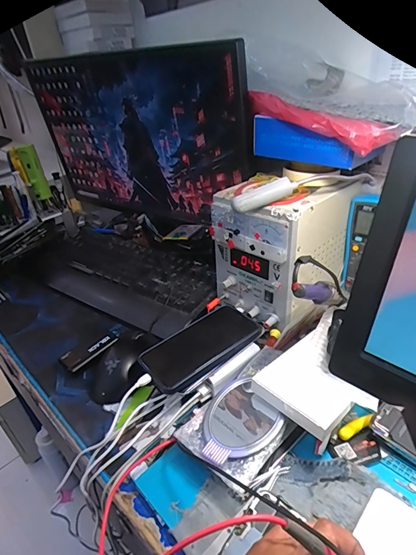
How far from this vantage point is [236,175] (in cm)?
62.2

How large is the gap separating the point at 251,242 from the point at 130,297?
0.276 metres

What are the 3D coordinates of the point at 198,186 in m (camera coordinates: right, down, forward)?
(-0.018, -0.176, 0.698)

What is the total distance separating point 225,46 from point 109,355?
1.561 ft

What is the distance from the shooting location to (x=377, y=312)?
17.4cm

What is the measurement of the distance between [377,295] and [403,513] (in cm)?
28.4

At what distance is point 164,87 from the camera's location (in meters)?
0.635

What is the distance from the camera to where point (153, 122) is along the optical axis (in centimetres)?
68.9

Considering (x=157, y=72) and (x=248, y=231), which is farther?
(x=157, y=72)

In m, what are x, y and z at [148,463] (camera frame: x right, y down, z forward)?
(-0.068, 0.214, 0.414)

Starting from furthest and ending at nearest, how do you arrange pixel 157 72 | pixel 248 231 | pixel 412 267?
1. pixel 157 72
2. pixel 248 231
3. pixel 412 267

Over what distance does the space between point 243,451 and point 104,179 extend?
29.44 inches

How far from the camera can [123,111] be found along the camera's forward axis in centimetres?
73.1

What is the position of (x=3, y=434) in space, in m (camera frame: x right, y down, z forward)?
(-0.746, 0.570, 1.308)

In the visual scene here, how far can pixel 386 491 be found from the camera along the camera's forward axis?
0.352 m

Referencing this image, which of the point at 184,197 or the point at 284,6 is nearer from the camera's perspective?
the point at 284,6

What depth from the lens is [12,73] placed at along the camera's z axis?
40.65 inches

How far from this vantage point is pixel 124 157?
809 millimetres

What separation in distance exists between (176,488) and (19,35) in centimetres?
119.8

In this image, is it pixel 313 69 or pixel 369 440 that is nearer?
pixel 369 440

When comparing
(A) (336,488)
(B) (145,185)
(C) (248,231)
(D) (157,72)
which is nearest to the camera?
(A) (336,488)

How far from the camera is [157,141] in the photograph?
704mm

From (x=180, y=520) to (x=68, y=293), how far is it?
496mm
